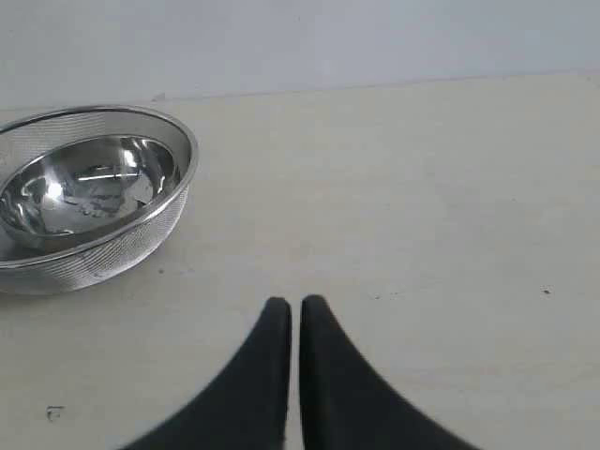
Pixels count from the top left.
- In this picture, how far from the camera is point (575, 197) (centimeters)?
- about 40.2cm
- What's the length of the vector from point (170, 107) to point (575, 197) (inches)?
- about 19.3in
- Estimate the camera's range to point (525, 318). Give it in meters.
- about 0.302m
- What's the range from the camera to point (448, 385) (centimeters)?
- about 26.8cm
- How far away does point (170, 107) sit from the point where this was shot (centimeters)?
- about 63.4cm
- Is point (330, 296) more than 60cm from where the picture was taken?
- no
